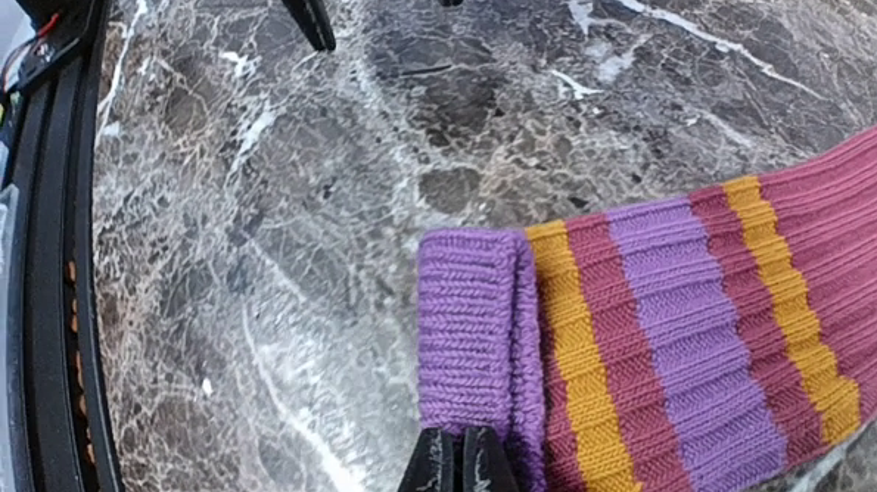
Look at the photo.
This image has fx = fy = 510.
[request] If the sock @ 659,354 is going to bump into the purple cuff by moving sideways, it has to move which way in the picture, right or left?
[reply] Left
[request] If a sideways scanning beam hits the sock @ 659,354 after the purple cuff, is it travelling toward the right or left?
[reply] Right
